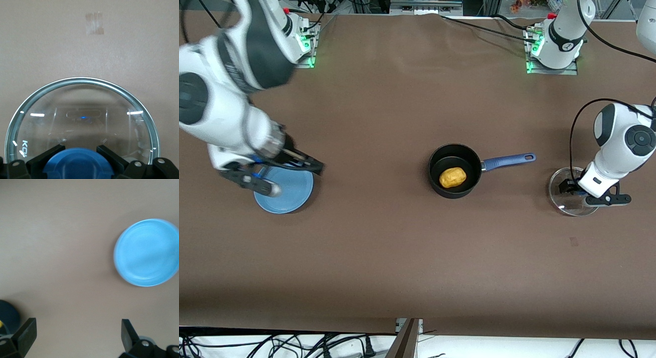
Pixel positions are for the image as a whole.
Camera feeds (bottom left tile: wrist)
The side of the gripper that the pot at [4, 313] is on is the left.
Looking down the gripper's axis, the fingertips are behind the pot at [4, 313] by 29.2 cm.
